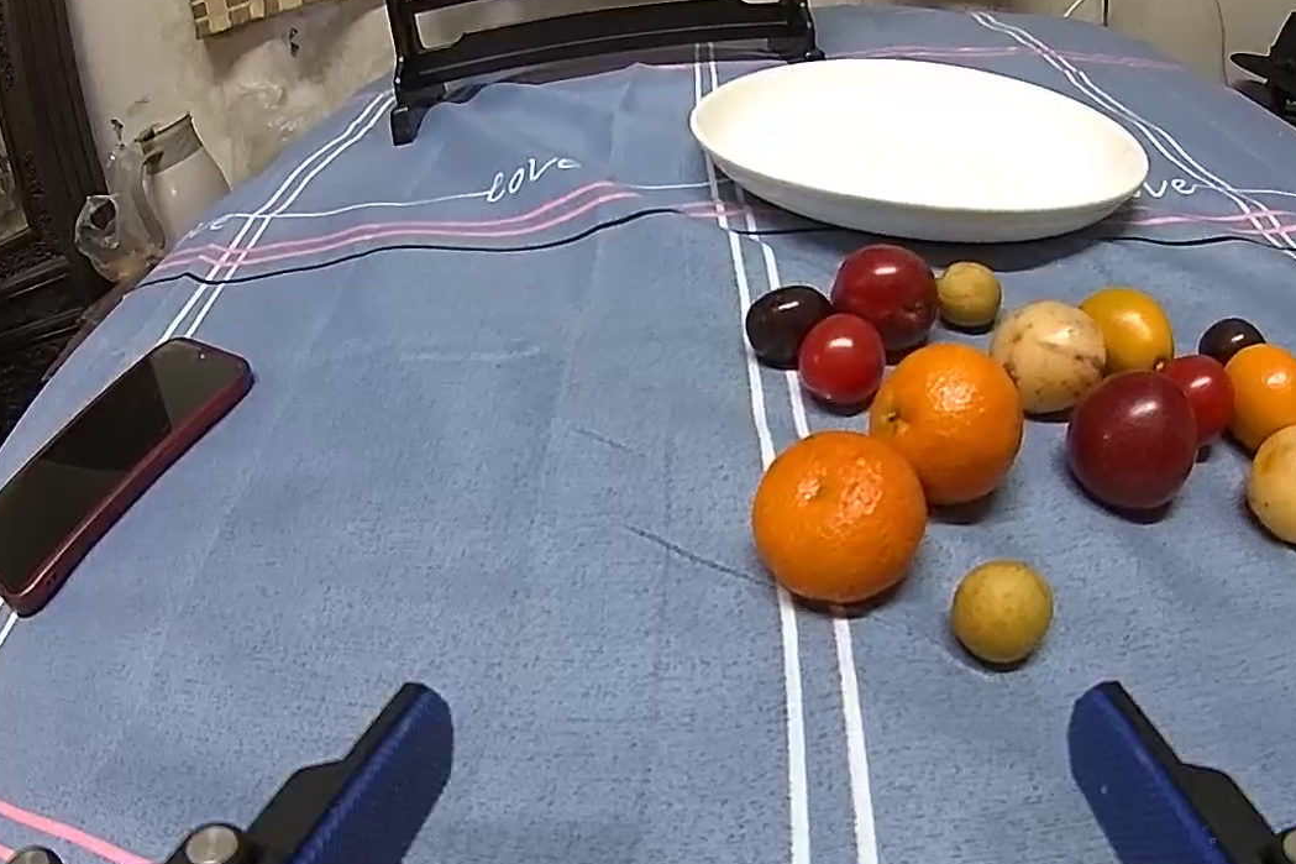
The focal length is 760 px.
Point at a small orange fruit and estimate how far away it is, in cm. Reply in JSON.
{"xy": [835, 514], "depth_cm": 18.1}
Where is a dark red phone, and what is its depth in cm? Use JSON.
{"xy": [142, 397], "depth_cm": 26.4}
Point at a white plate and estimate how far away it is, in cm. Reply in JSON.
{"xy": [877, 146], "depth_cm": 41.7}
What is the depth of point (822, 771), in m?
0.157
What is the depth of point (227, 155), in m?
1.133
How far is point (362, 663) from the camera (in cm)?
18.3
